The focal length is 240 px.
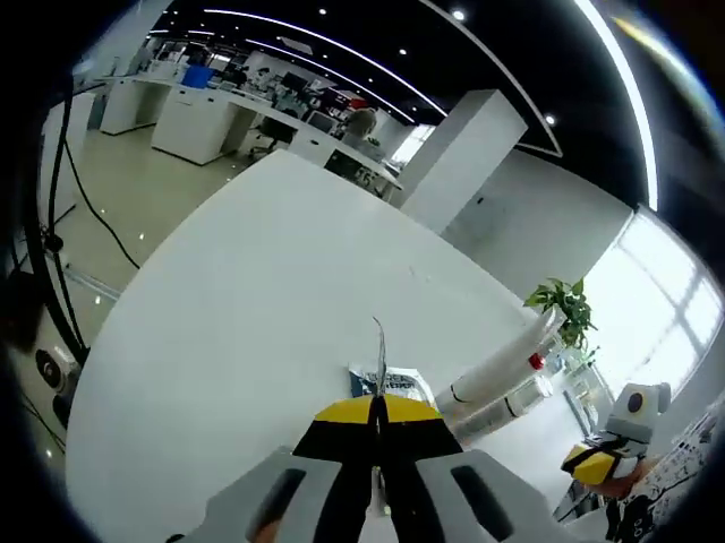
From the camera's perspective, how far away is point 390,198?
2.58 meters

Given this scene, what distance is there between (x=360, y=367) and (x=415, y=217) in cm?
261.0

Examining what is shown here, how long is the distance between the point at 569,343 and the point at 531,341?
990 millimetres

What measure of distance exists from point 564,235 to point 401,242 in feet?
7.88

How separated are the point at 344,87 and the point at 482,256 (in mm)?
4787

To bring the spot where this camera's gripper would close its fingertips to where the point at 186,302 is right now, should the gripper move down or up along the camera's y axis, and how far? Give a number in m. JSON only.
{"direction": "up", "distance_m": 0.036}

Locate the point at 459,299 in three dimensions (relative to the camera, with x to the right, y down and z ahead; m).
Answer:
(0.228, 0.034, 0.605)

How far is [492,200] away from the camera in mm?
2892

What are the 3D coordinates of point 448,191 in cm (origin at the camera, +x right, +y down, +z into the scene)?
(85.2, -107.9, 248.6)

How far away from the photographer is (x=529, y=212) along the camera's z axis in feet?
7.78

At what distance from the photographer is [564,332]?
81.9cm

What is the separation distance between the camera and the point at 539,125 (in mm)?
1862

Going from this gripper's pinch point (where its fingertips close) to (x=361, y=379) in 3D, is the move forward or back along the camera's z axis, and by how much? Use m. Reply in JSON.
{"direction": "forward", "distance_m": 0.102}

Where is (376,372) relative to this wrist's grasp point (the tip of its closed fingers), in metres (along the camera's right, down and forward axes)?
(0.006, 0.043, 0.123)

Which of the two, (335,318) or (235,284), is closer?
(235,284)

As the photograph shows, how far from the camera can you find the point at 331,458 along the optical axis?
63 mm

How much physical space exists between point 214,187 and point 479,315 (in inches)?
81.03

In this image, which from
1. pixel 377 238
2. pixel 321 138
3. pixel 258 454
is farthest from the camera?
pixel 321 138

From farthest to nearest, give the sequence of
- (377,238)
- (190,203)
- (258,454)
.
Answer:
(190,203)
(377,238)
(258,454)

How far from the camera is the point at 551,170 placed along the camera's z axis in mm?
2187

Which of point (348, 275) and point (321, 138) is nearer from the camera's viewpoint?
point (348, 275)

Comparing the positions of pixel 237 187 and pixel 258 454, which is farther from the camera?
pixel 237 187

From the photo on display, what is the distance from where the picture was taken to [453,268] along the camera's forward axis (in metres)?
0.83

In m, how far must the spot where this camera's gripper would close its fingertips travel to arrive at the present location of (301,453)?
0.06

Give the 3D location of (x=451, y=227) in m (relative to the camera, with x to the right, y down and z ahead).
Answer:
(1.166, -0.873, 3.368)

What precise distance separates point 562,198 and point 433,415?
3.12 metres

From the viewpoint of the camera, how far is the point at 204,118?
1.33 metres
